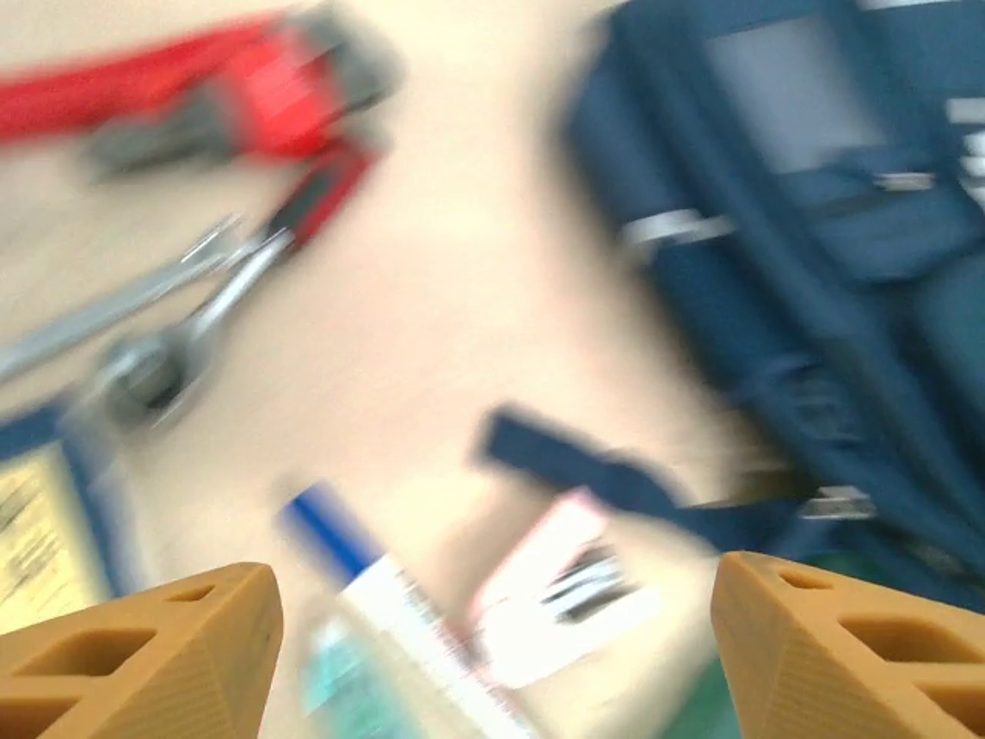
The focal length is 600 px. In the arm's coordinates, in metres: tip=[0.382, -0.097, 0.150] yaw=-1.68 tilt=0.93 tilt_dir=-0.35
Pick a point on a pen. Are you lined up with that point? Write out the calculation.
Pen: at (393, 593)
Spot straight below the gripper: (379, 615)
Error right in the picture ≈ 0.004 m
Error up in the picture ≈ 0.008 m
Picture right, in the arm's axes = (cos(yaw), sin(yaw)) = (cos(-1.68), sin(-1.68)) = (-0.109, -0.994)
Picture up, in the arm's axes = (-sin(yaw), cos(yaw)) = (0.994, -0.109)
Move = error right × picture right + error up × picture up = 0.004 × (-0.109, -0.994) + 0.008 × (0.994, -0.109) = (0.008, -0.005) m
Goal = tip + move = (0.382, -0.097) + (0.008, -0.005) = (0.390, -0.102) m
Length of the move = √(0.008² + (-0.005)²) = 0.009 m
Lined up (within 0.02 m)? 0.009 < 0.02, so yes
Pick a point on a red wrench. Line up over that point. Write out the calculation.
Red wrench: at (200, 100)
Spot straight below the gripper: (379, 615)
Error right in the picture ≈ -0.087 m
Error up in the picture ≈ 0.183 m
Picture right, in the arm's axes = (cos(yaw), sin(yaw)) = (cos(-1.68), sin(-1.68)) = (-0.109, -0.994)
Picture up, in the arm's axes = (-sin(yaw), cos(yaw)) = (0.994, -0.109)
Move = error right × picture right + error up × picture up = -0.087 × (-0.109, -0.994) + 0.183 × (0.994, -0.109) = (0.191, 0.067) m
Goal = tip + move = (0.382, -0.097) + (0.191, 0.067) = (0.573, -0.030) m
Length of the move = √(0.191² + 0.067²) = 0.202 m
Lined up before moving (within 0.02 m)? 0.202 ≥ 0.02, so no
